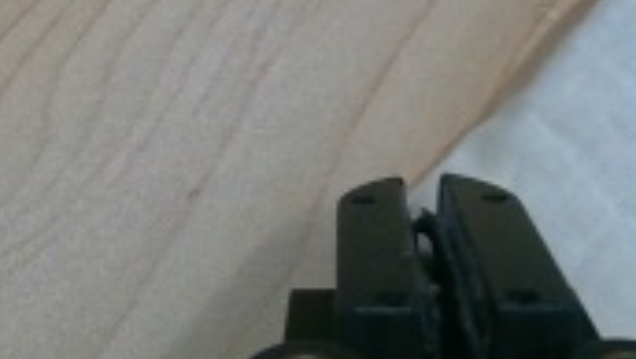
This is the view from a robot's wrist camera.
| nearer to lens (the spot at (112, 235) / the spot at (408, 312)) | the spot at (408, 312) |
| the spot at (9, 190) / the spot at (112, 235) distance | 1.6 centimeters |
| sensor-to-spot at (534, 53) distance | 12.8 centimeters |
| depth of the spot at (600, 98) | 12.5 centimeters |
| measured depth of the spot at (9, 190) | 11.6 centimeters |
